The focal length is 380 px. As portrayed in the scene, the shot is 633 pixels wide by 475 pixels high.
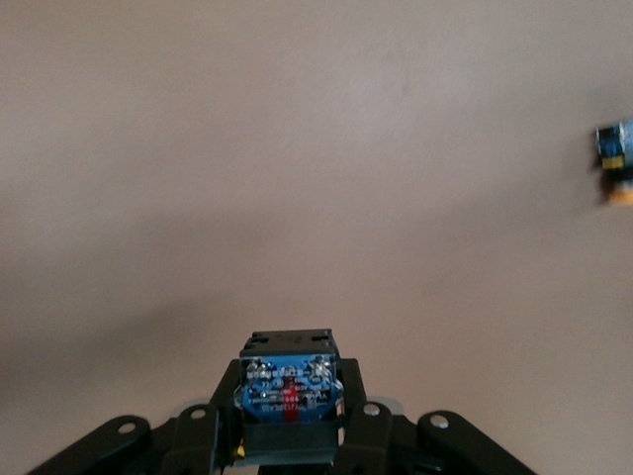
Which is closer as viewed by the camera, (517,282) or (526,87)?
(526,87)

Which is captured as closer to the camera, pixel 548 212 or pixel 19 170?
pixel 19 170

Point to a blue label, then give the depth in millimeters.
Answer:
(287, 394), 125 millimeters

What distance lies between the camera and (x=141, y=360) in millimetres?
368

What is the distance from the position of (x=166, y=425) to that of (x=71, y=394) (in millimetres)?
325

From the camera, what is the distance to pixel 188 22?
31.8 cm

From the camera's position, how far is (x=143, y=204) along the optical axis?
342 millimetres

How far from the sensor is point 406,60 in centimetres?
34.4

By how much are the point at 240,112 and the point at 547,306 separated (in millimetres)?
370

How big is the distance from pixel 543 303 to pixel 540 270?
0.123 feet

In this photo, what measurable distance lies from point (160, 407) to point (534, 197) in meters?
0.429

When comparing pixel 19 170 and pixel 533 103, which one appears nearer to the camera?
pixel 19 170

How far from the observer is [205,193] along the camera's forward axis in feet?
1.136

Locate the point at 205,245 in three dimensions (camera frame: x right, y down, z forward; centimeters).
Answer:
(-10.5, 0.6, 35.5)

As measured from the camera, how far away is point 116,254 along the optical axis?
13.67 inches

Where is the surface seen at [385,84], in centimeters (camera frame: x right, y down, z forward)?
(6.0, -14.0, 34.6)

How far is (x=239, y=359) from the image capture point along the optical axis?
0.128 m

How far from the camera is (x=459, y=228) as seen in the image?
14.93 inches
